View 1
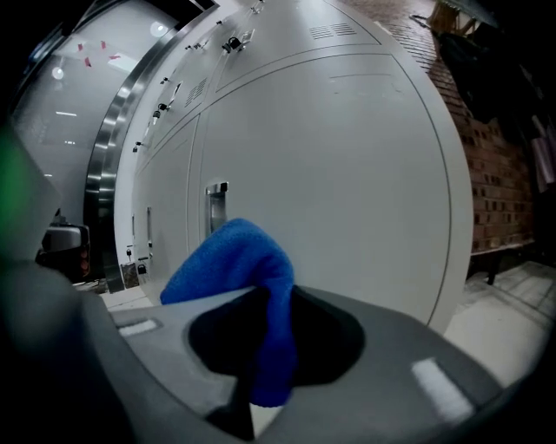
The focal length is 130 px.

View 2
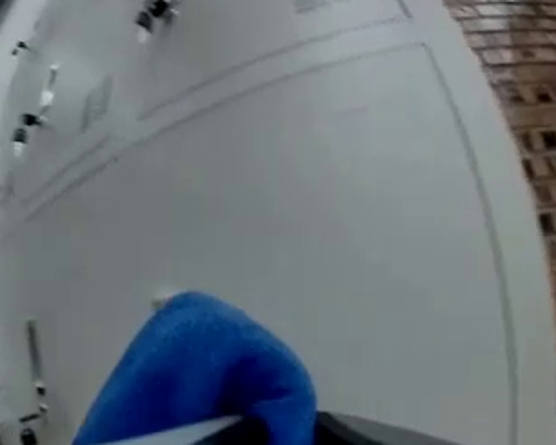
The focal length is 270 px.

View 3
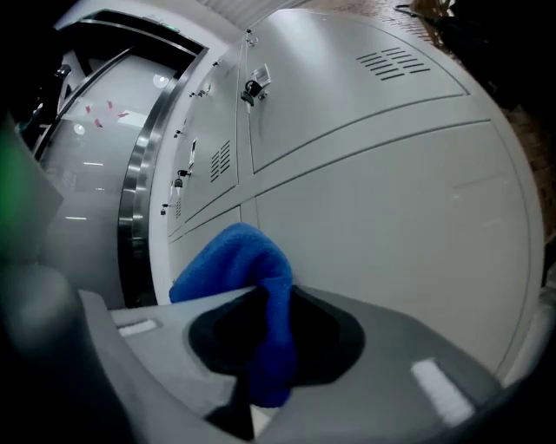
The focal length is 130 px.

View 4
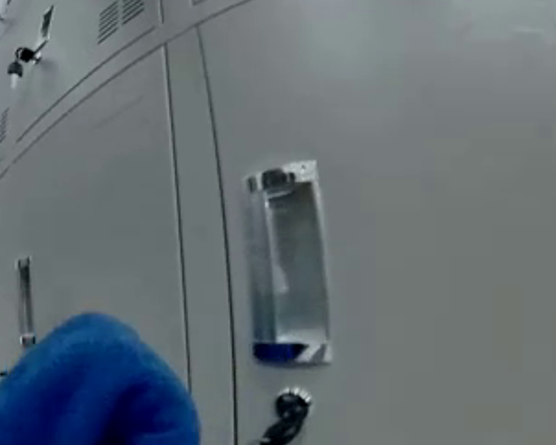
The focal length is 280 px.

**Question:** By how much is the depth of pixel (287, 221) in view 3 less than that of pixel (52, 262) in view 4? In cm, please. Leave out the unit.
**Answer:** 8.3

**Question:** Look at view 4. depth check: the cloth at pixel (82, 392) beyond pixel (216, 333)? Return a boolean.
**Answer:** false

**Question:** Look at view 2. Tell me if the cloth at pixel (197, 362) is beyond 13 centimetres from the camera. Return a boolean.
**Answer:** false

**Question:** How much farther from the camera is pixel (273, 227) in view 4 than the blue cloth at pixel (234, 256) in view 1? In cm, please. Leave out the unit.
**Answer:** 6.5

